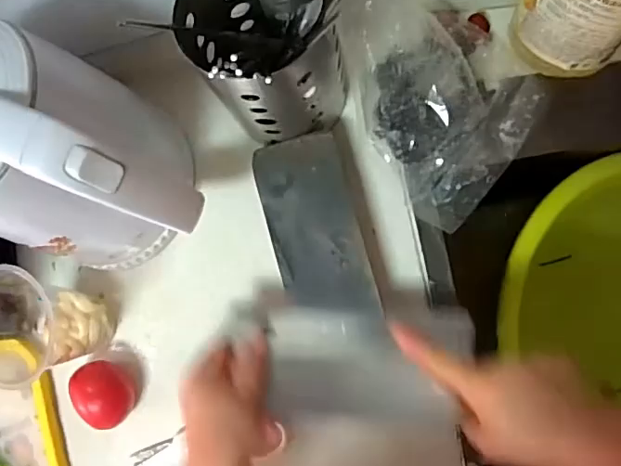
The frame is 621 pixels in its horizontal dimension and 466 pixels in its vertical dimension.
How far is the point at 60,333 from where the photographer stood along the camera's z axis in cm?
45.6

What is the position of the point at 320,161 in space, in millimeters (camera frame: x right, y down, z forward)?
(7, -57, 453)

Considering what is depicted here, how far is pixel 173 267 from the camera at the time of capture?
493mm

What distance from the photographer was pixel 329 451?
0.45m

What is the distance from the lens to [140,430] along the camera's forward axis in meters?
0.48

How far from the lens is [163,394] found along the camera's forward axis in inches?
18.81

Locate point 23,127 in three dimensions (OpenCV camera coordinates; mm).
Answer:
(-148, -53, 264)

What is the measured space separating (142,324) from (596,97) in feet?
1.63

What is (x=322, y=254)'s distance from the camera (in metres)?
0.44

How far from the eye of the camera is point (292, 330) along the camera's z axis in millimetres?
433

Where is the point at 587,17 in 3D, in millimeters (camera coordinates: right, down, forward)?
(200, -158, 361)

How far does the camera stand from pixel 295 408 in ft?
1.46

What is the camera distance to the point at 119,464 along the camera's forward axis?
0.48 metres
